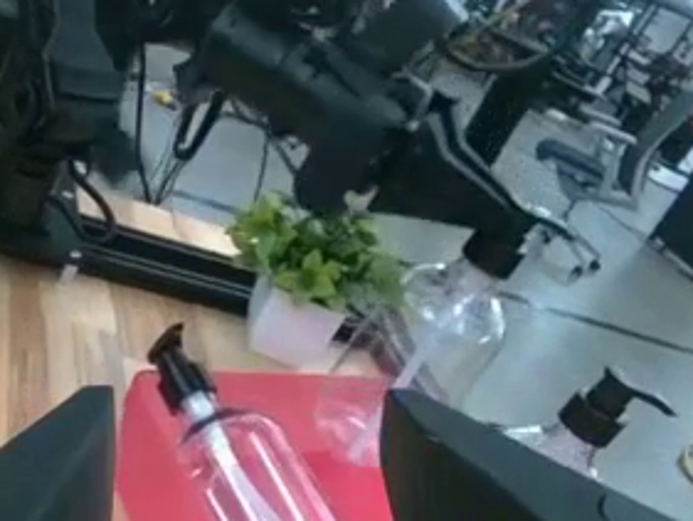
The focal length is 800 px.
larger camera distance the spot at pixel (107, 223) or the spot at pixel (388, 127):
the spot at pixel (107, 223)
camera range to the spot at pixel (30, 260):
64 cm
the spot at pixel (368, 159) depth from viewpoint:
44 cm
